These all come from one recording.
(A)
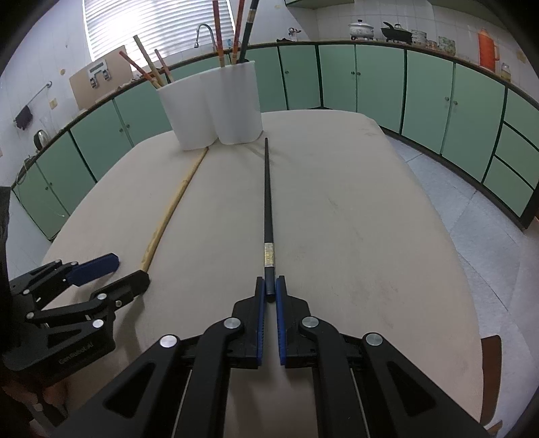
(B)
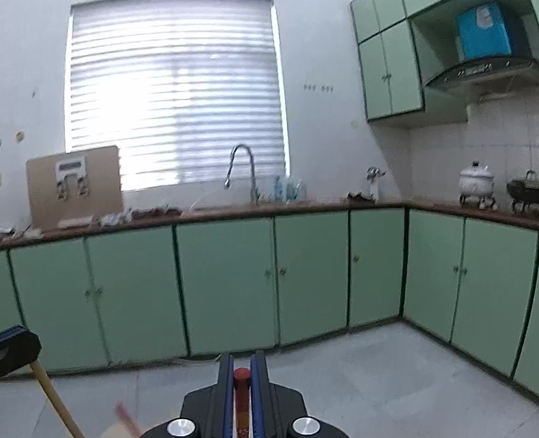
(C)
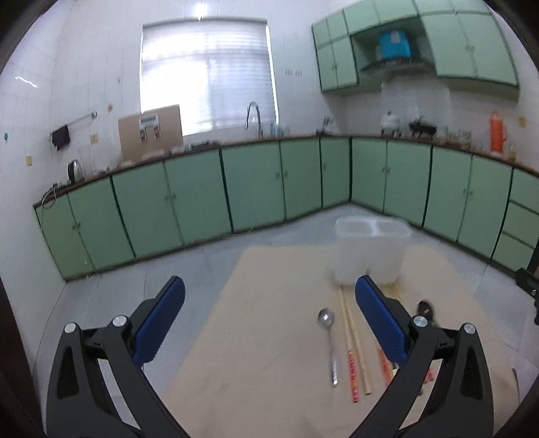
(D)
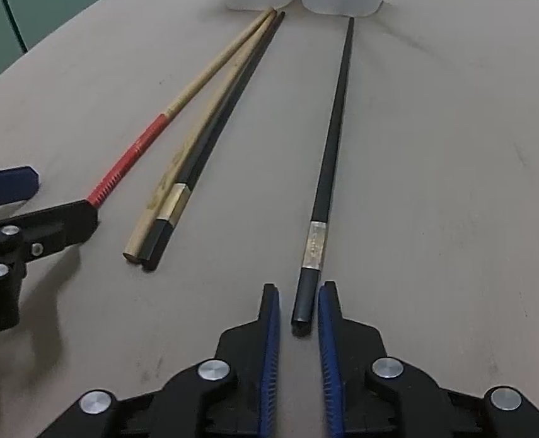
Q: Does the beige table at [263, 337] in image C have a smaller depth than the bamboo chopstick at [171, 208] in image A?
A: Nope.
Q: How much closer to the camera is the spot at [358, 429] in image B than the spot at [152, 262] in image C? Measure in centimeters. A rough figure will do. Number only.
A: 37
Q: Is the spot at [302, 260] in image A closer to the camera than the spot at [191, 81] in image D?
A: Yep.
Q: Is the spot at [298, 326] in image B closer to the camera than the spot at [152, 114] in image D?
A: Nope.
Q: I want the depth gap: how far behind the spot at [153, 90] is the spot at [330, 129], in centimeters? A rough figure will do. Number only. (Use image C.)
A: 100
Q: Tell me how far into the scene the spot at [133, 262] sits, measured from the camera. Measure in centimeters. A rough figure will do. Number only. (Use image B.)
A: 153
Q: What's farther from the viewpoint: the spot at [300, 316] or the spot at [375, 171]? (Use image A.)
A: spot at [375, 171]
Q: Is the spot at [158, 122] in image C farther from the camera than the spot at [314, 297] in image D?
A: Yep.
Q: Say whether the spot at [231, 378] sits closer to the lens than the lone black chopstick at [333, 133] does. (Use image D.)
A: Yep.
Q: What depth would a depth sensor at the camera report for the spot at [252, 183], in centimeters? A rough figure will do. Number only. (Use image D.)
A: 17
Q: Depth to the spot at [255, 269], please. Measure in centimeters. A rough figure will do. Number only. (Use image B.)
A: 170
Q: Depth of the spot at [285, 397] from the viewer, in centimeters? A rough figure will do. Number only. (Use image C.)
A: 20
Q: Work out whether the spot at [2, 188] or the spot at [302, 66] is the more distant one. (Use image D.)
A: spot at [302, 66]
